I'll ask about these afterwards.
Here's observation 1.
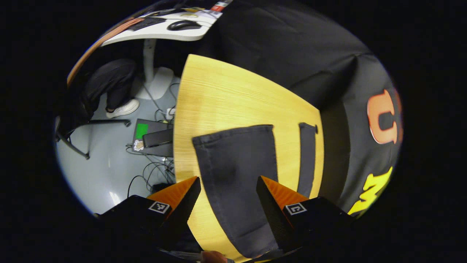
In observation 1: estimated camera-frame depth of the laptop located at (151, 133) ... 39.1 centimetres
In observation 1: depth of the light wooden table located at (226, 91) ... 23.1 centimetres
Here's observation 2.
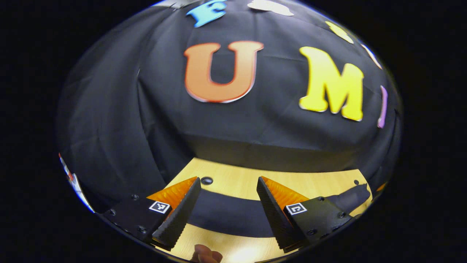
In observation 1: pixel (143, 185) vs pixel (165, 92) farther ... pixel (165, 92)
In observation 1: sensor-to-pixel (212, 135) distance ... 19.7 centimetres
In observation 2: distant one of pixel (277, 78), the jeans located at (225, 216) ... pixel (277, 78)
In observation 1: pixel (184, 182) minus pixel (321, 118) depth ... -48.8 centimetres
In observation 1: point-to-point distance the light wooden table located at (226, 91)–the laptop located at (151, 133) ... 36.5 centimetres
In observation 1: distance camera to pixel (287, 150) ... 31.7 centimetres
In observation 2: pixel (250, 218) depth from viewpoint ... 24.8 centimetres
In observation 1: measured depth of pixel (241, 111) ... 24.3 centimetres
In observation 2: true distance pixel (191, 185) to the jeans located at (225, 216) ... 24.9 centimetres
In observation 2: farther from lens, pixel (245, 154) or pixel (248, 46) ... pixel (245, 154)
